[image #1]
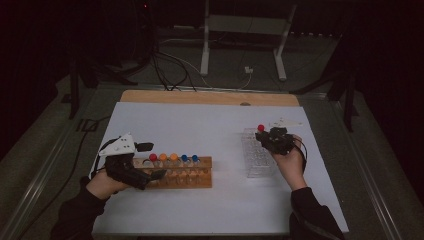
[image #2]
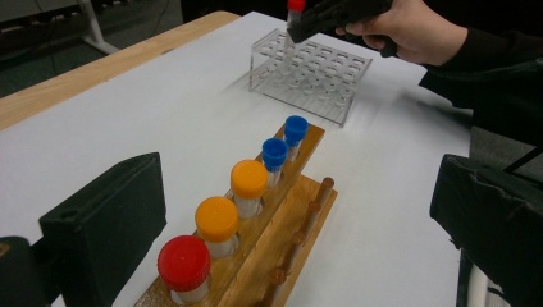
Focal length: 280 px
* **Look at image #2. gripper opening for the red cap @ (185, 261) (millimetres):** 21
